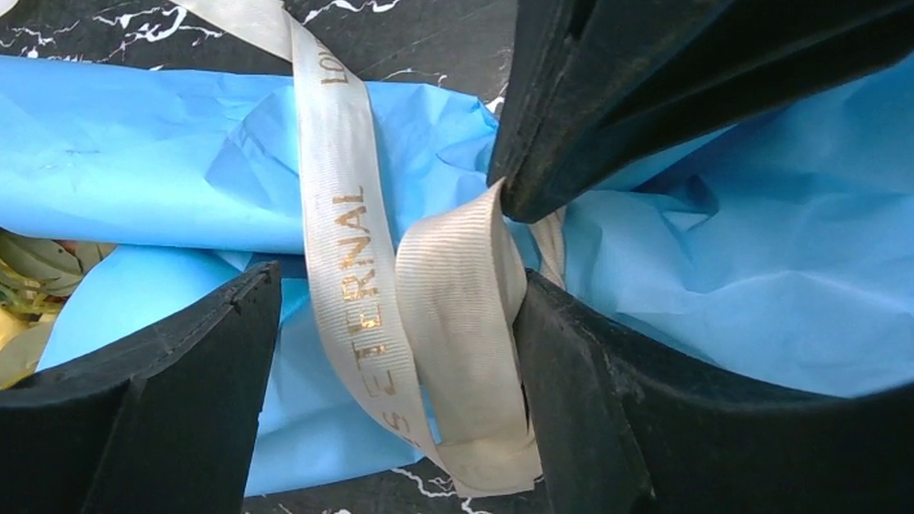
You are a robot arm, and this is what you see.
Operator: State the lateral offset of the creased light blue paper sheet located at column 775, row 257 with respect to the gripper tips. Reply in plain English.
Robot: 8.6 centimetres to the right or so.
